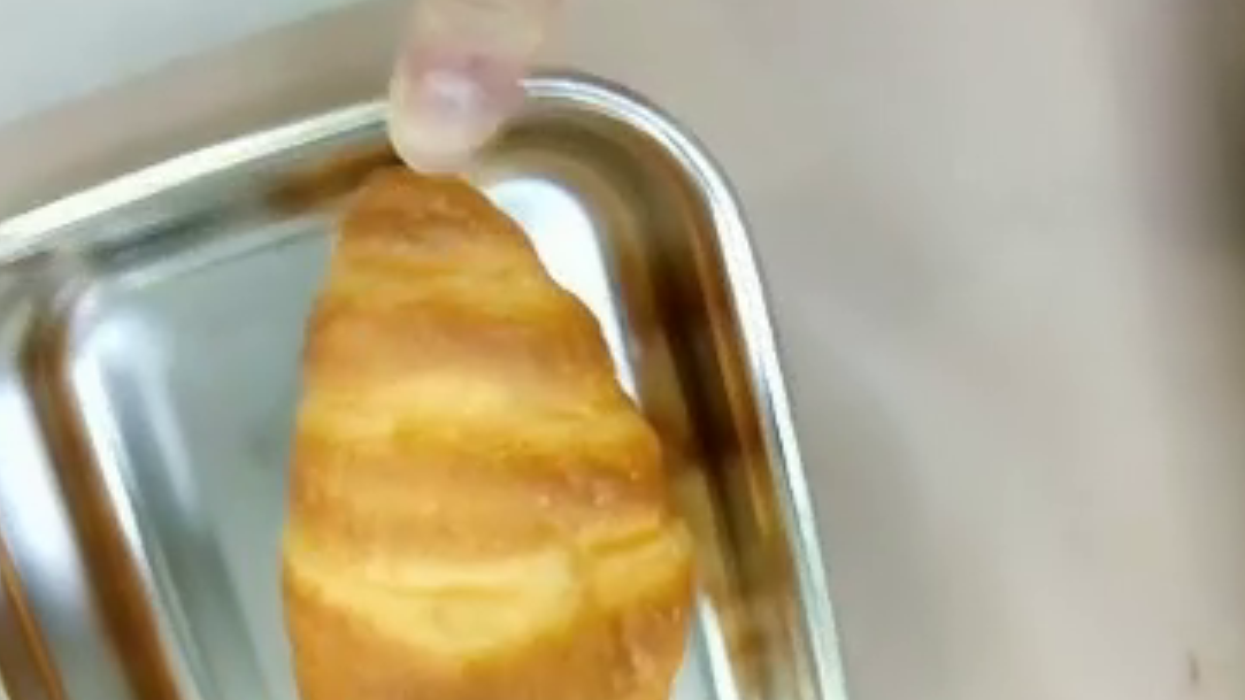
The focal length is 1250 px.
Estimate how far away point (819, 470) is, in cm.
22.3
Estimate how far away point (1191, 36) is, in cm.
19.7
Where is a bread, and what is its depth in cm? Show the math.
Position in the image: (484, 560)
Opposite edges: (283, 548), (694, 594)
Size in the image = √((694 − 283)² + (594 − 548)²) = 414 px
Actual size ≈ 6.6 cm
Distance = focal length × actual size / size in the image = 1250 × 6.6 / 414 = 19.9 cm
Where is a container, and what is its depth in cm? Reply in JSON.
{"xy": [32, 501], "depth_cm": 20.2}
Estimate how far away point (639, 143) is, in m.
0.160
